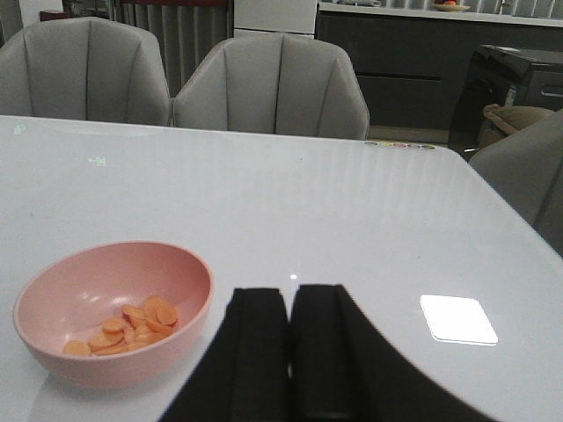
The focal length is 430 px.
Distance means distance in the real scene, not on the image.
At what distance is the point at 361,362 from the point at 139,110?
1094 millimetres

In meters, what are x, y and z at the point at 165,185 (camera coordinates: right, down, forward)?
(-0.163, -0.023, 0.623)

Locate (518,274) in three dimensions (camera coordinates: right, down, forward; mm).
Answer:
(261, 80, 475)

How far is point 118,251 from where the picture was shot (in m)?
0.36

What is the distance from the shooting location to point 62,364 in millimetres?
260

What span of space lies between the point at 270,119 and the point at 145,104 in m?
0.32

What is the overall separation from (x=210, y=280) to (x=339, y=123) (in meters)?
0.79

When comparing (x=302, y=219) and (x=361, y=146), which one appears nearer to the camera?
(x=302, y=219)

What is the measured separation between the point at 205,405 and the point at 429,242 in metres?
0.49

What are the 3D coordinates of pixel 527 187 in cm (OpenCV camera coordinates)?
(41.8, -2.2, 73.6)

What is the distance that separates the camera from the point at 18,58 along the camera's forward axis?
1.08 metres

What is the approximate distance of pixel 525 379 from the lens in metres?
0.34

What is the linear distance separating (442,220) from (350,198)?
12.7 cm

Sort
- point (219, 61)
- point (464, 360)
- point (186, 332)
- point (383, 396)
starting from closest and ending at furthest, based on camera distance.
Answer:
point (383, 396), point (186, 332), point (464, 360), point (219, 61)

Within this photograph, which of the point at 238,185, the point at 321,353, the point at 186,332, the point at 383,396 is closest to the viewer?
the point at 383,396

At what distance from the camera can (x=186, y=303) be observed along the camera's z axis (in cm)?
36.4

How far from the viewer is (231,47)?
1.11 m

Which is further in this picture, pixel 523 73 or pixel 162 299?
pixel 523 73

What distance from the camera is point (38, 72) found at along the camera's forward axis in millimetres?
1104

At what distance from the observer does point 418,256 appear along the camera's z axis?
0.49 m

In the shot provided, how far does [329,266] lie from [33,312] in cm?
27.4

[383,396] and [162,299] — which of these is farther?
[162,299]

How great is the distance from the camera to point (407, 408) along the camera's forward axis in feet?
0.23
